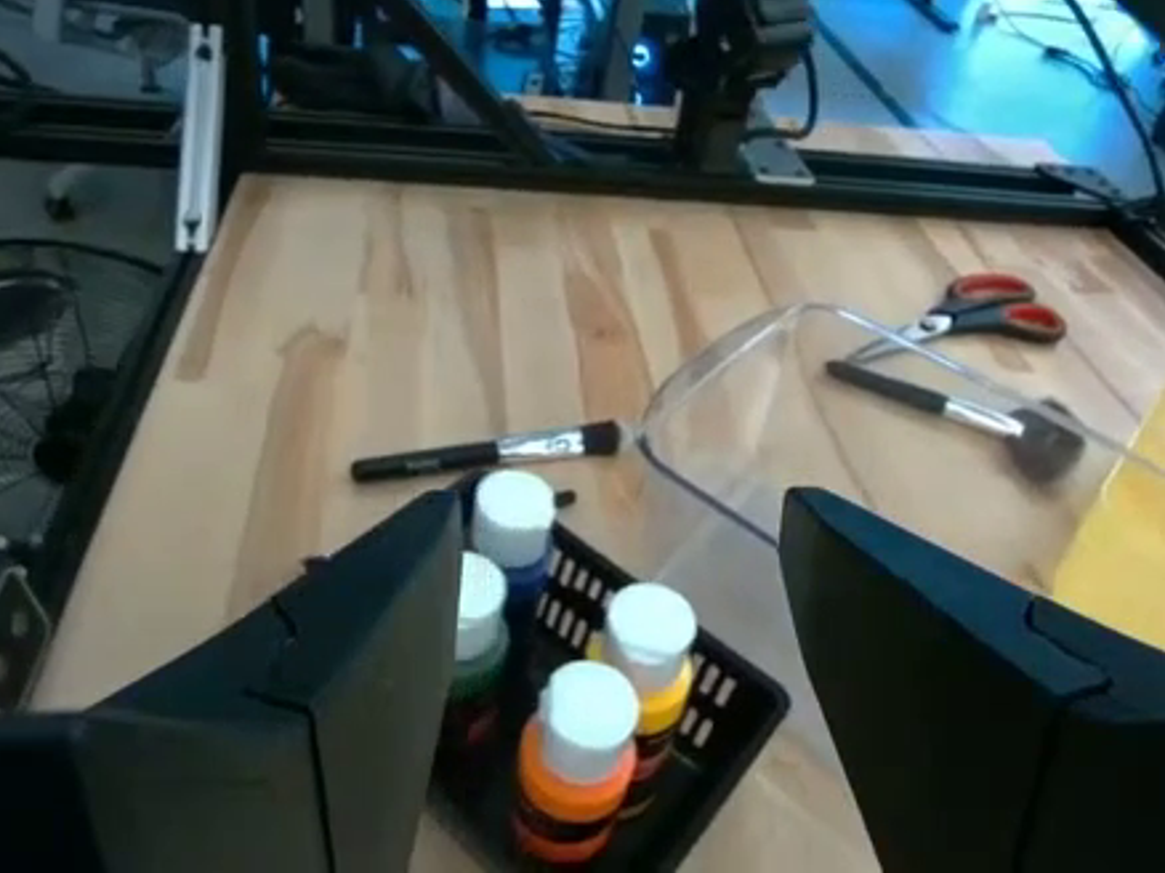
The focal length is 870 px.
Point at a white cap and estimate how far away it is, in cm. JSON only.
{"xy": [591, 703], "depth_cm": 23.8}
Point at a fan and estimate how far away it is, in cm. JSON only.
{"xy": [6, 318], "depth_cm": 103.8}
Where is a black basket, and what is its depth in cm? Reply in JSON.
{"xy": [738, 703], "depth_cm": 31.3}
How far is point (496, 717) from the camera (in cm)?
32.2
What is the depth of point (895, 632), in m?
0.079
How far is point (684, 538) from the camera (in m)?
0.421
